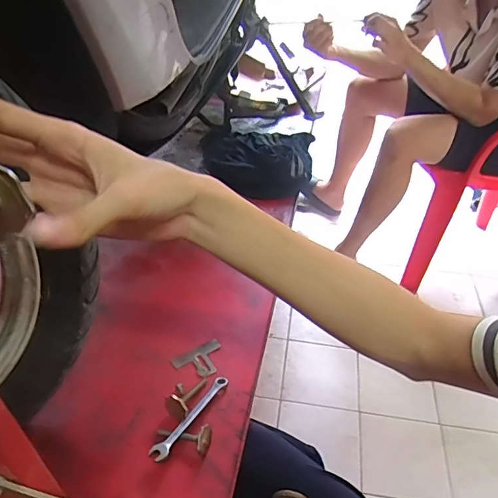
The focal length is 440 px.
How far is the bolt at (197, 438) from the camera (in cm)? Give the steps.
Edges: (157, 429), (207, 452)
Physical size ≈ 6.3 cm
Apparent size = √((207 − 157)² + (452 − 429)²) = 55 px
Depth = focal length × physical size ÷ apparent size = 440 × 6.3 ÷ 55 = 50.4 cm
